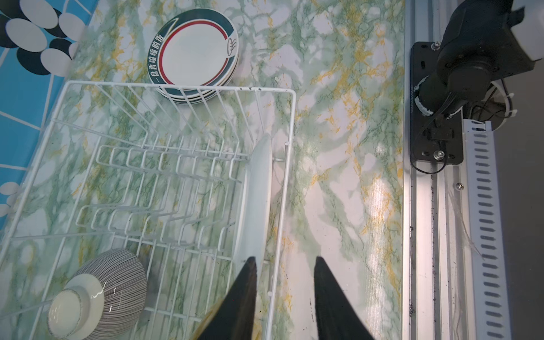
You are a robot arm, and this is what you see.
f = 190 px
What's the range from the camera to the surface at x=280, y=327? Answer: 27.3 cm
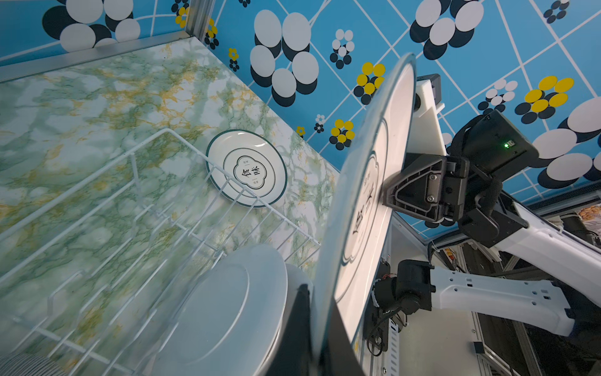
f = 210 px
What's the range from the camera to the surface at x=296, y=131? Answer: 69.3 cm
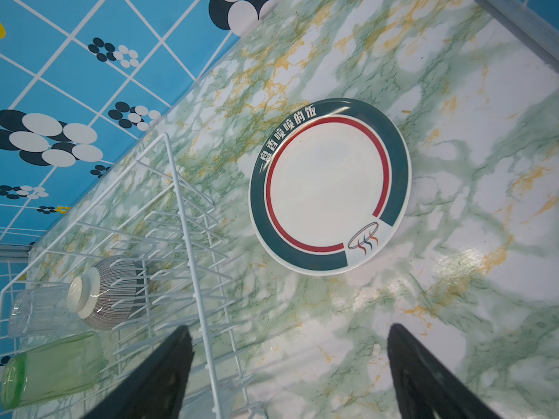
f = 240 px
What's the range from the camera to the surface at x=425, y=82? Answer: 24.1 cm
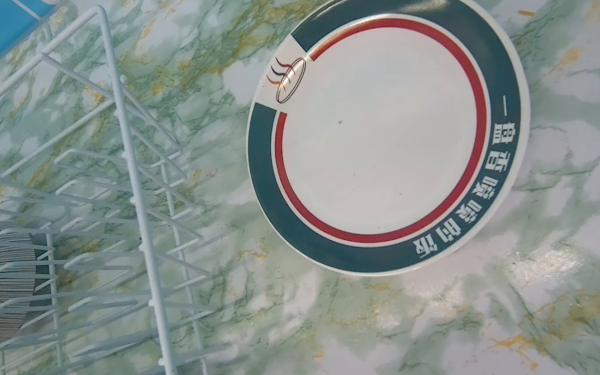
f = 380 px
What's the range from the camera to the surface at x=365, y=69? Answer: 25.7 cm
